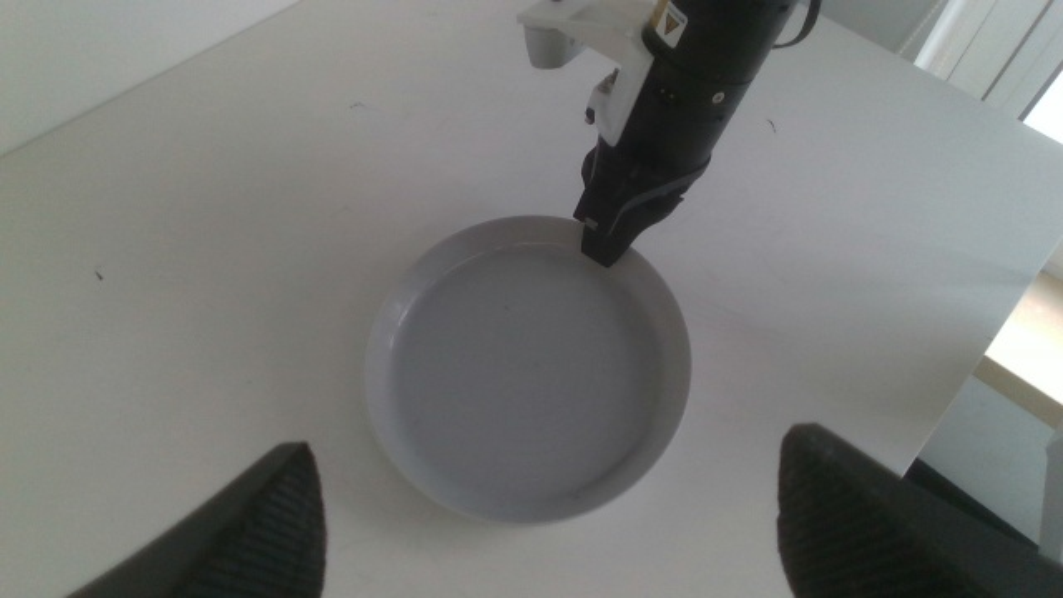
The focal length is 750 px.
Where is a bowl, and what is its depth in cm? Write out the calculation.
Pixel: (524, 366)
Edge pixels: (364, 370), (690, 370)
Size in the image = 690 − 364 = 326 px
Physical size ≈ 19.0 cm
Depth = focal length × physical size ÷ size in the image = 750 × 19.0 ÷ 326 = 43.7 cm
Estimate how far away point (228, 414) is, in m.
0.459
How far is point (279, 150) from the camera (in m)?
0.605
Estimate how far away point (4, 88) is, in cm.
51.1
